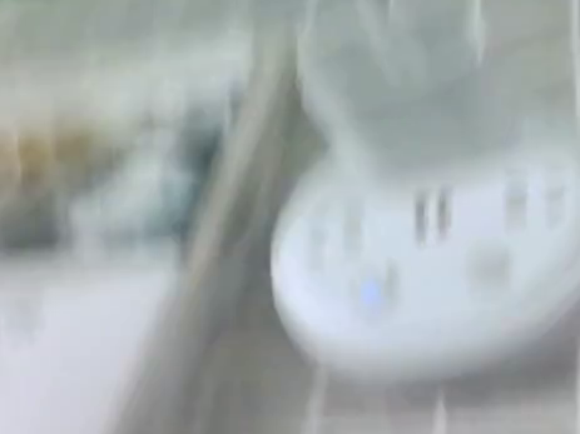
What distance is the spot at pixel (123, 6) from the camera at? Measure in cm. -> 75 centimeters
What distance is the spot at pixel (213, 279) from the camera at? Measure in cm. -> 48 centimeters
What distance is the spot at pixel (502, 275) from the camera at? Measure in cm. -> 40 centimeters
